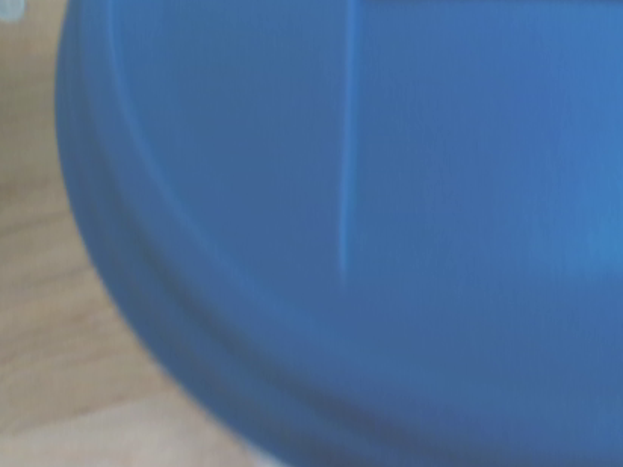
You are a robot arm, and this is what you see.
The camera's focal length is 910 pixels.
- Along the viewing direction, how far away is the point at (83, 416)? Roughly is fine. Spell it out.
- Twelve inches.
- Find the depth of the point at (127, 395). Roughly is fine. Spell it out.
- Thirteen inches.
- Give the depth of the point at (44, 162) relative to the camera. Roughly is fine. Spell it out.
- Fourteen inches.
